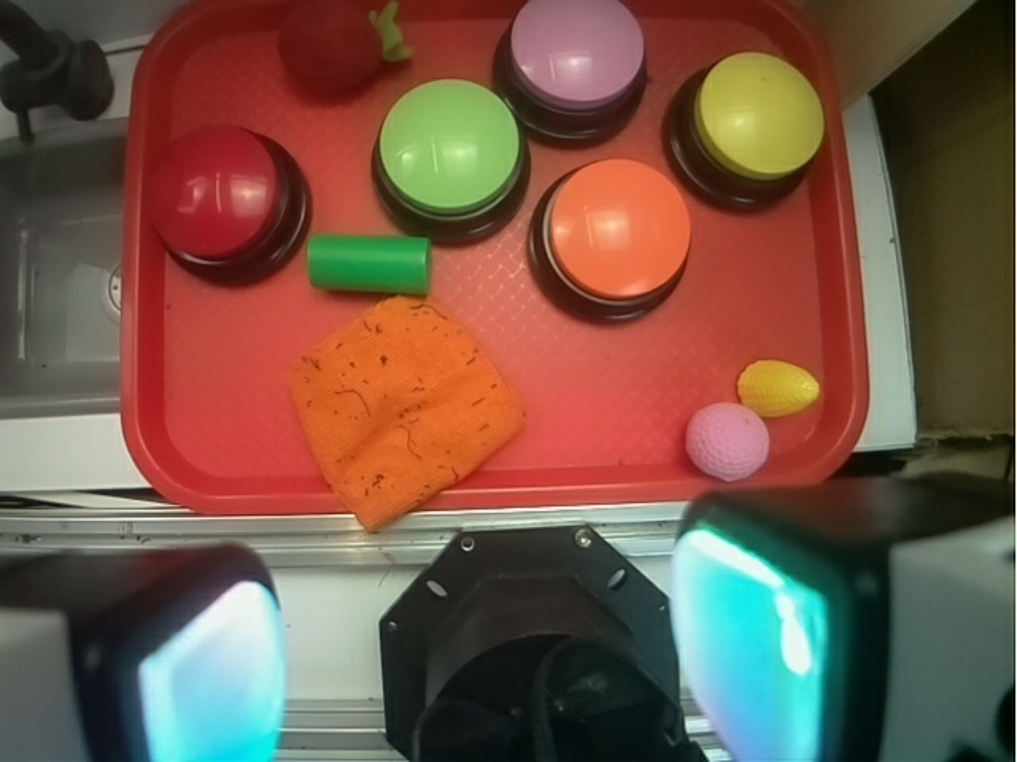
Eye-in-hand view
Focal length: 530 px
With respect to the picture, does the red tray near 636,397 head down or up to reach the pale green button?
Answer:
Up
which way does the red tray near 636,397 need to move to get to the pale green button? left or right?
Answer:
Left
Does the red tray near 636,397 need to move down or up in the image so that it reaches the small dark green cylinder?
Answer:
Up
